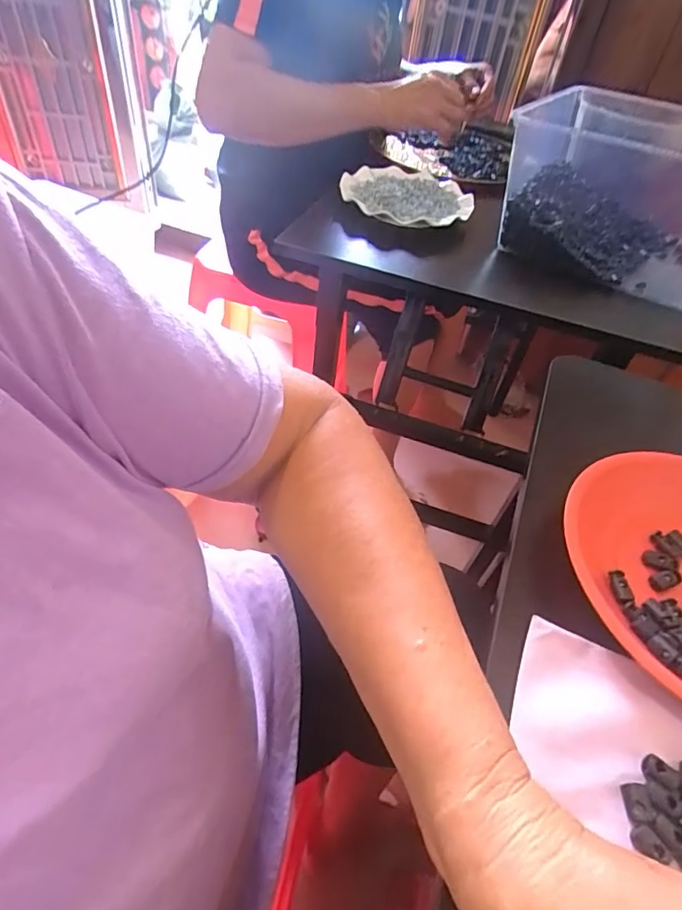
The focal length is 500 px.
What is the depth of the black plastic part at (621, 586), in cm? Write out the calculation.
Opposite edges: (612, 571), (628, 605)
True span ≈ 2.4 cm
Apparent span = sqrt((628 - 612)^2 + (605 - 571)^2) = 38 px
Depth = focal length * true span / apparent span = 500 * 2.4 / 38 = 31.6 cm
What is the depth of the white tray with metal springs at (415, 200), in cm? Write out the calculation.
Opposite edges: (339, 184), (473, 211)
True span ≈ 19.3 cm
Apparent span = sqrt((473 - 339)^2 + (211 - 184)^2) = 137 px
Depth = focal length * true span / apparent span = 500 * 19.3 / 137 = 70.4 cm
